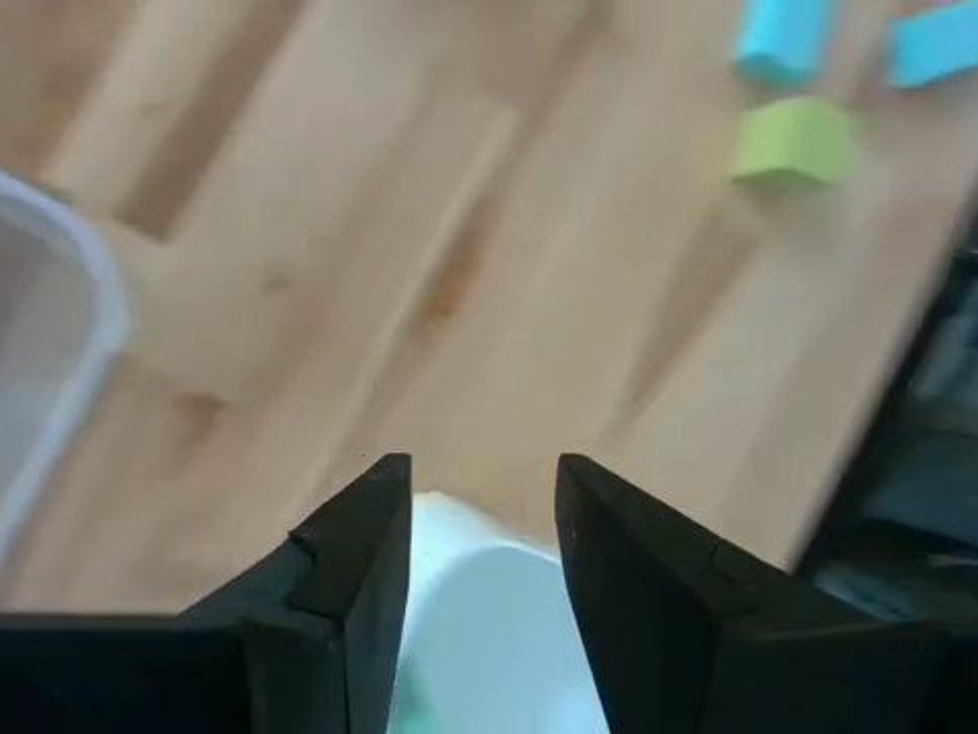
(1) To shove the teal block at (970, 33) toward the middle of the image, which side of it do you press on, right or left?
Solution: Right.
(2) Gust hitting the teal block at (970, 33) on its centre-facing side: would it move right or left in the photo?
Solution: Right.
